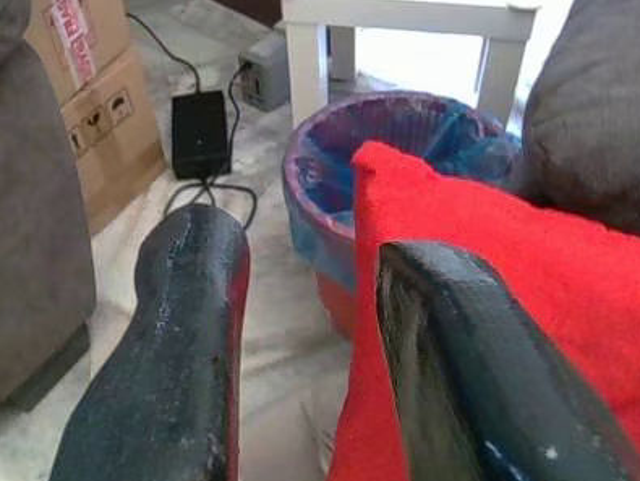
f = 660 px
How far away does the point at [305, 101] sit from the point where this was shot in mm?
992 millimetres
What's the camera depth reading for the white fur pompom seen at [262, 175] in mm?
White fur pompom not found
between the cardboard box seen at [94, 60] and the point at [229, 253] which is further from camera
The cardboard box seen at [94, 60]
